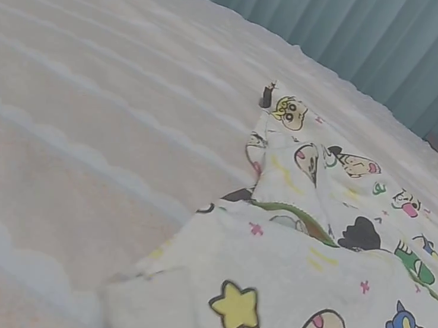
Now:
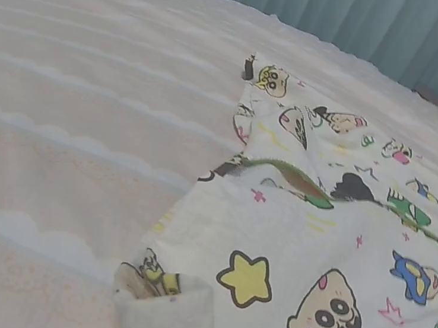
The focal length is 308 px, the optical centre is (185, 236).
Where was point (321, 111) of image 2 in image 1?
[336, 151]
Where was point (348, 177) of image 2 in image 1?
[359, 220]
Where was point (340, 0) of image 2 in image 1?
[364, 40]
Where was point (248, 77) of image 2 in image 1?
[265, 105]
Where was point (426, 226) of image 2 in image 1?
[429, 285]
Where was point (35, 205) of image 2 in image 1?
[15, 215]
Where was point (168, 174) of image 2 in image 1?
[167, 200]
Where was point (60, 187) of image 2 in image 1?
[46, 198]
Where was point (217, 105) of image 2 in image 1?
[230, 130]
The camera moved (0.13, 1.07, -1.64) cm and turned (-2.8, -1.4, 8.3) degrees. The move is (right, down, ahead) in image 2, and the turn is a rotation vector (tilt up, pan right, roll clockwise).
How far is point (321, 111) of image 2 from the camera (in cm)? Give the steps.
Same point in image 1: (336, 151)
Lens distortion: too large to triangulate
Estimated depth ≈ 31.3 cm
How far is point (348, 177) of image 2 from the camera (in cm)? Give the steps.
Same point in image 1: (359, 220)
Lens distortion: too large to triangulate
Estimated depth ≈ 24.2 cm
